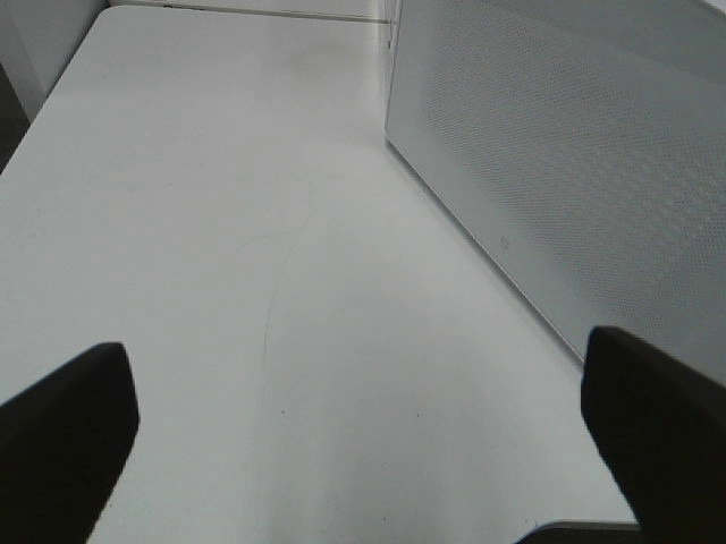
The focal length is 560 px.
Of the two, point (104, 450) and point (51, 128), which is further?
point (51, 128)

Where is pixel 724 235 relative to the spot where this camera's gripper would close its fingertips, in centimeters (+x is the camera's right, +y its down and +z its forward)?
(18.1, -3.8, 16.0)

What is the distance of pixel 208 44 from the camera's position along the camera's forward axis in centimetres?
65.9

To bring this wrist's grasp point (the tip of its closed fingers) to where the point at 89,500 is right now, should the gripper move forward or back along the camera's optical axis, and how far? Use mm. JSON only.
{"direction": "back", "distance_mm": 18}

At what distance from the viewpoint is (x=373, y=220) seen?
497 mm

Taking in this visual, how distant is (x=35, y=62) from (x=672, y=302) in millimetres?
596

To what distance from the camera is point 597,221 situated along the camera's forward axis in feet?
1.15

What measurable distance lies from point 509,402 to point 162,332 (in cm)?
25.4

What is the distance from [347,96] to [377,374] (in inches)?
13.06

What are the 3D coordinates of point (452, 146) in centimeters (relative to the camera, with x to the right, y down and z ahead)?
(7.5, -8.3, 46.3)

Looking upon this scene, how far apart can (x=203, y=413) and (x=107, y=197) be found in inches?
8.94

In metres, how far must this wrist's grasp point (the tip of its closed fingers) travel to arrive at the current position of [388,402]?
0.28

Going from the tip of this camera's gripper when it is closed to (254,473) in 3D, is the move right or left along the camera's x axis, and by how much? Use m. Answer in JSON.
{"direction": "left", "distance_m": 0.067}

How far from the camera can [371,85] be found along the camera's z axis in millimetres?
628

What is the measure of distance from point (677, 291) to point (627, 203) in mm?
56

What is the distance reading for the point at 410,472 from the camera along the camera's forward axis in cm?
36.0

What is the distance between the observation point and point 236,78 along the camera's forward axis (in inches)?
24.42

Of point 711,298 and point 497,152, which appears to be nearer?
point 711,298

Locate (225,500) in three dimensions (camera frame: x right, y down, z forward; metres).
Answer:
(-0.082, 0.154, 0.342)

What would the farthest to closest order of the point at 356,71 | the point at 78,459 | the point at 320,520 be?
the point at 356,71 → the point at 320,520 → the point at 78,459

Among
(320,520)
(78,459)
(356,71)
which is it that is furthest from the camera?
(356,71)

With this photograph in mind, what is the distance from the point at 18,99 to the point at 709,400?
2.177ft

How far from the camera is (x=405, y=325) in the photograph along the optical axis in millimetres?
429

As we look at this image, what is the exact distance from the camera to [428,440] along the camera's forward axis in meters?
0.37

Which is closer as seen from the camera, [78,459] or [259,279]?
[78,459]

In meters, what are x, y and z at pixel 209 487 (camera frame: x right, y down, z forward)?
(-0.093, 0.148, 0.347)

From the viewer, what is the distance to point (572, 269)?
38.6 cm
